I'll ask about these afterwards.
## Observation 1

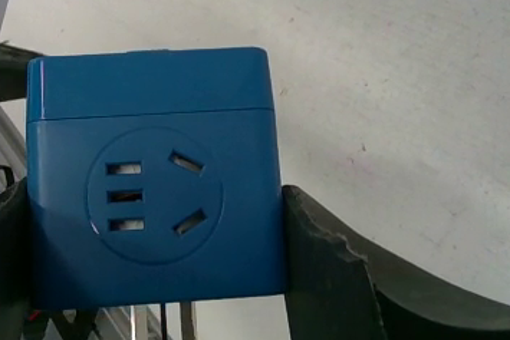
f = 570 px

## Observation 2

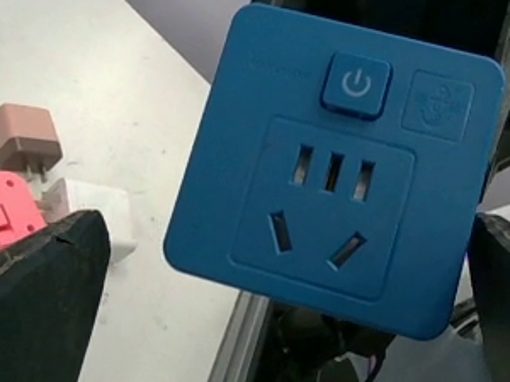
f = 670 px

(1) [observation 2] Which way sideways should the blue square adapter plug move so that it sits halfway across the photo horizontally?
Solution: left
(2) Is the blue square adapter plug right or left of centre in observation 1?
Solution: left
